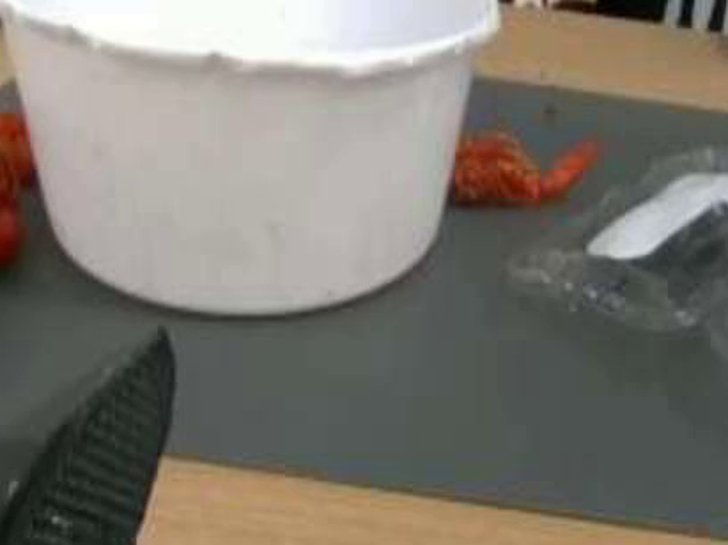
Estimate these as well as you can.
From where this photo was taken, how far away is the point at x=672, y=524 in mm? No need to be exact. 278 mm
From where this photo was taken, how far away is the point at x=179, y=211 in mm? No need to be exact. 337 mm
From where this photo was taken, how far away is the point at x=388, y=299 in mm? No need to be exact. 378 mm
